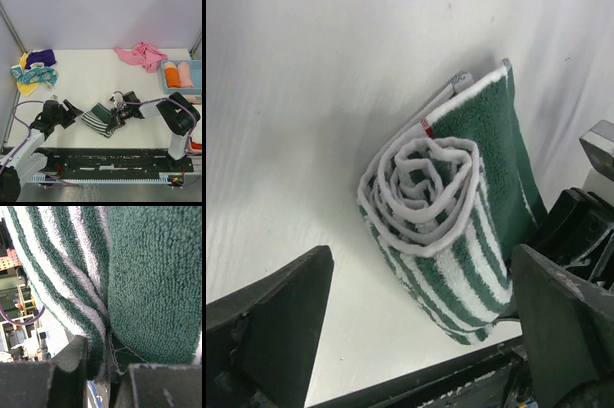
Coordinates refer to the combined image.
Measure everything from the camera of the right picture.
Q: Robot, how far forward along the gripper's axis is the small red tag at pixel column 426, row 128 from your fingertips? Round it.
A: 3 inches.
